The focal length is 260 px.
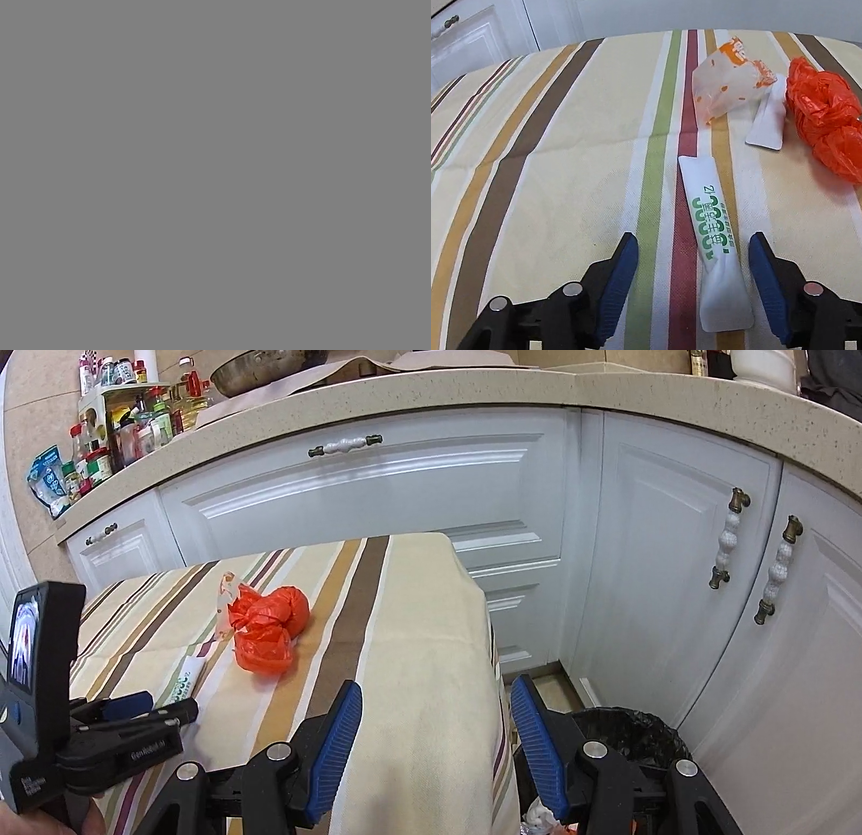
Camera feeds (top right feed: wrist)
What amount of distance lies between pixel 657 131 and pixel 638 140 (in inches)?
0.61

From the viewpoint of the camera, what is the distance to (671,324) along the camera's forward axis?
0.343 ft

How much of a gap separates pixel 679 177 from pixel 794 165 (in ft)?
0.234

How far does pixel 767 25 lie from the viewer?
1.268ft

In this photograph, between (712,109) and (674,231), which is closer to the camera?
(674,231)

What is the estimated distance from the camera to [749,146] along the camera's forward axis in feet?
0.521

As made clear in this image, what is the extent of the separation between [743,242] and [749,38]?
0.259 m

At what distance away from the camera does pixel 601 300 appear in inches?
3.07

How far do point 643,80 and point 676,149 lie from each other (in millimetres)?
98

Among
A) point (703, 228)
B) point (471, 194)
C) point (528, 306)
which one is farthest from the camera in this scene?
point (471, 194)

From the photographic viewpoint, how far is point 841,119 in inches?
4.36

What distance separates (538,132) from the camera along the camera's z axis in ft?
0.706

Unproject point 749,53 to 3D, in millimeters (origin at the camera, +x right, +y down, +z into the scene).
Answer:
(104, -131, 243)

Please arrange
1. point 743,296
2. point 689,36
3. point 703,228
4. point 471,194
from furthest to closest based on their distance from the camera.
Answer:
1. point 689,36
2. point 471,194
3. point 703,228
4. point 743,296

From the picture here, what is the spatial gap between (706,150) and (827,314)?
0.405 feet

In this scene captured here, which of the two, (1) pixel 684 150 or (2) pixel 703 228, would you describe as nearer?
(2) pixel 703 228

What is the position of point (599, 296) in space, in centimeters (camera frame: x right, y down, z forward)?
(-1.7, 3.9, 7.9)

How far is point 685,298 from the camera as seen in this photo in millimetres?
111

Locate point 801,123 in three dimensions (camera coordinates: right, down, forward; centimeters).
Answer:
(9.4, -3.2, 14.0)

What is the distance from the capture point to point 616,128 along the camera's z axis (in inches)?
7.71

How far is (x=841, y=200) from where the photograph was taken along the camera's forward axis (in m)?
0.120

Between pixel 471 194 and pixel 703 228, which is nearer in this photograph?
pixel 703 228

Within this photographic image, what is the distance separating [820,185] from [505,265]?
19.6 cm
